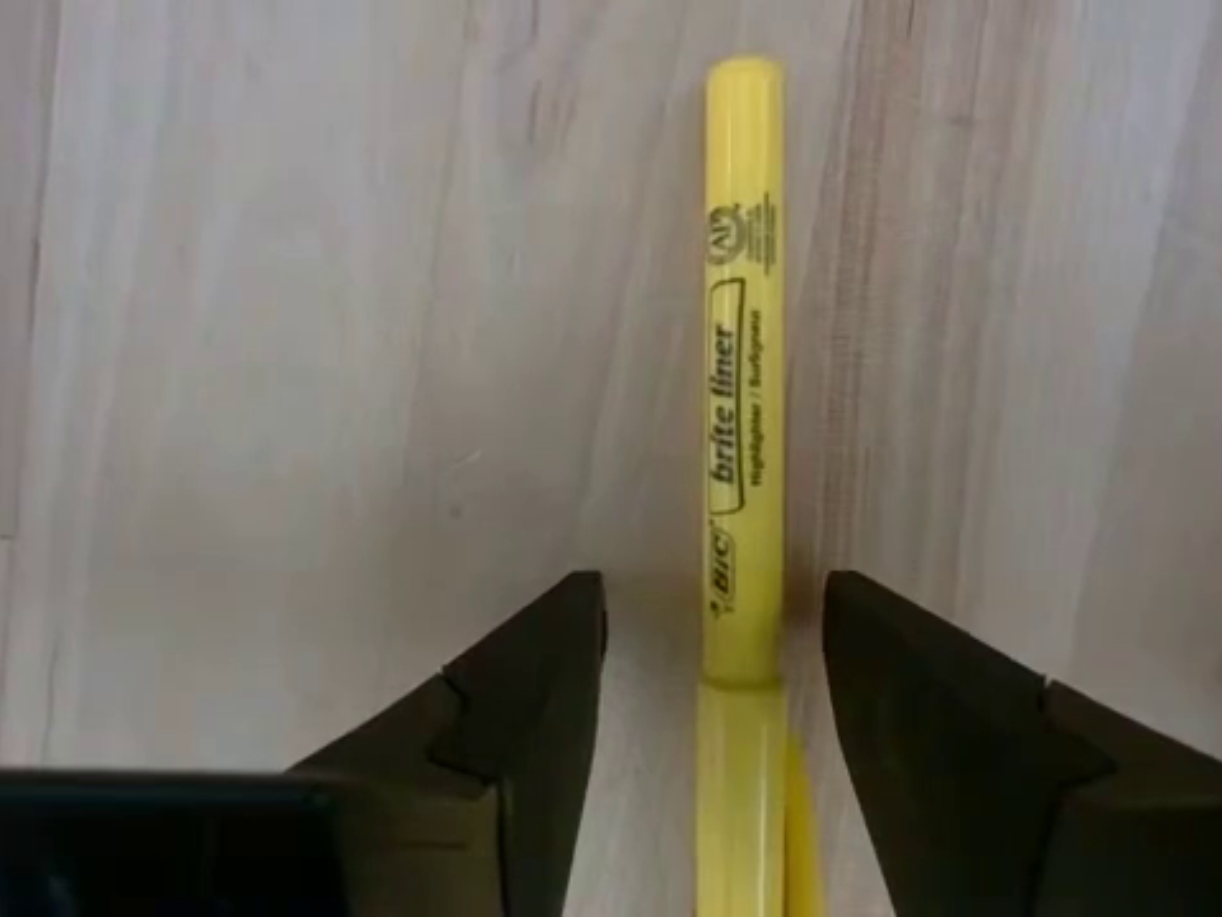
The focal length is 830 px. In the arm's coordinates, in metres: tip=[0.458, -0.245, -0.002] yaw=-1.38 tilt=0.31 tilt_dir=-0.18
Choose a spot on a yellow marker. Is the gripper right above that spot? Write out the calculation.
Yellow marker: pixel (744, 383)
Going straight down, the gripper lands at: (686, 611)
Offset right in the image ~ 0.005 m
Offset up in the image ~ 0.030 m
Image right, in the arm's axes = (cos(yaw), sin(yaw)) = (cos(-1.38), sin(-1.38)) = (0.190, -0.982)
Image up, in the arm's axes = (-sin(yaw), cos(yaw)) = (0.982, 0.190)
Move = offset right * image right + offset up * image up = 0.005 * (0.190, -0.982) + 0.030 * (0.982, 0.190) = (0.030, 0.001) m
Target = tip + move = (0.458, -0.245) + (0.030, 0.001) = (0.488, -0.244) m
Distance to move = sqrt(0.030**2 + 0.001**2) = 0.030 m
Lined up (within 0.02 m)? 0.030 >= 0.02, so no
